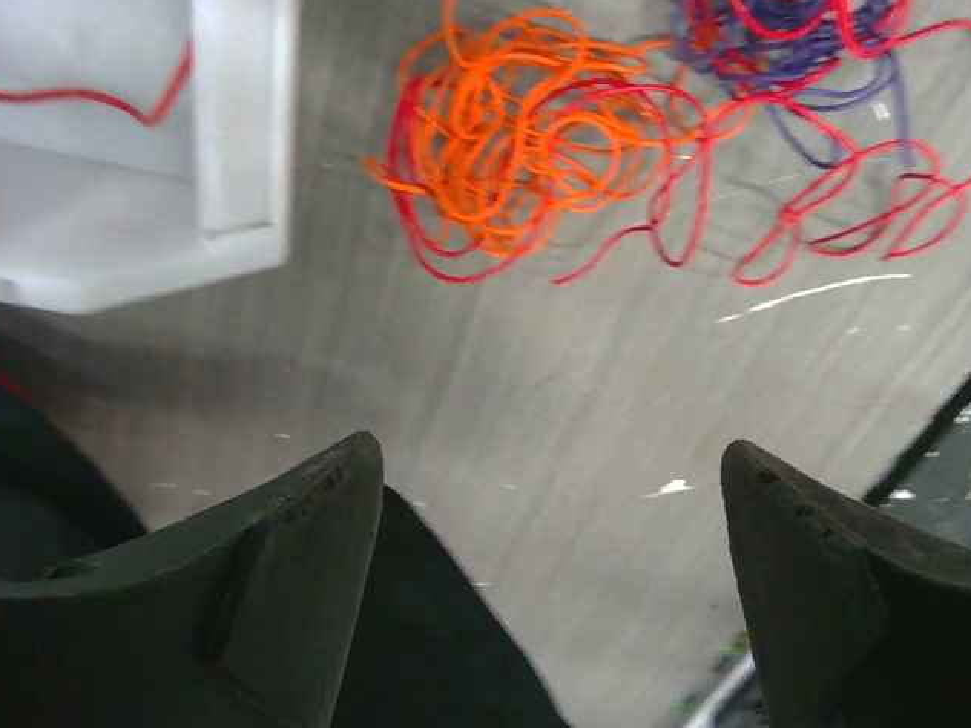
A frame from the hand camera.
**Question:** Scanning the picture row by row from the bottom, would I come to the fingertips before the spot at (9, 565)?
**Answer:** No.

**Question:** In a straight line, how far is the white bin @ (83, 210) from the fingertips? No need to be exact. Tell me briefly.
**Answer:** Distance from the fingertips to the white bin @ (83, 210): 162 mm.

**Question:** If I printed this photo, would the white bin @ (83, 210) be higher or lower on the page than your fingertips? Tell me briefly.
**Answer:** In the photo, the white bin @ (83, 210) appears higher than the fingertips.

